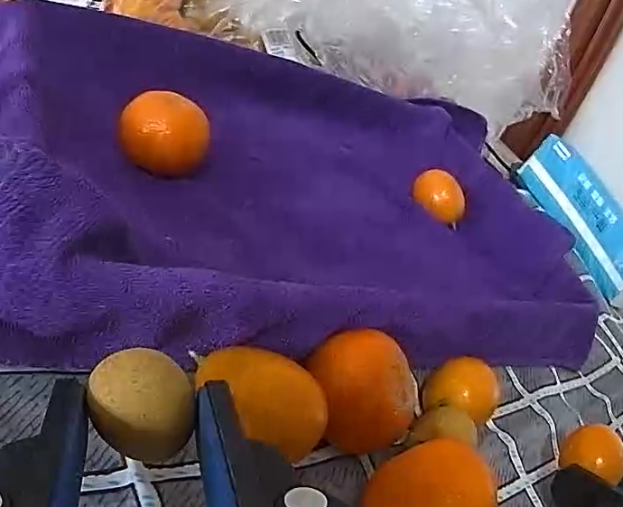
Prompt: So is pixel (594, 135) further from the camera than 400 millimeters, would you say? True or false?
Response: True.

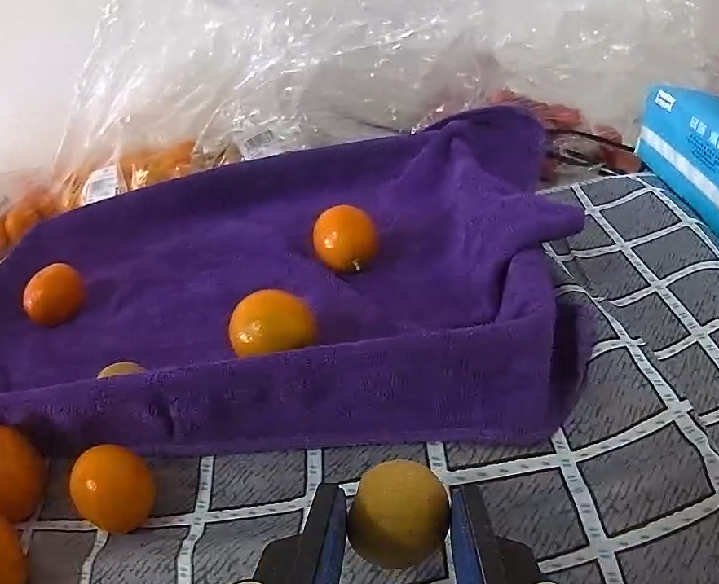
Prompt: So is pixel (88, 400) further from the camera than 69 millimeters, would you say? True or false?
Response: True.

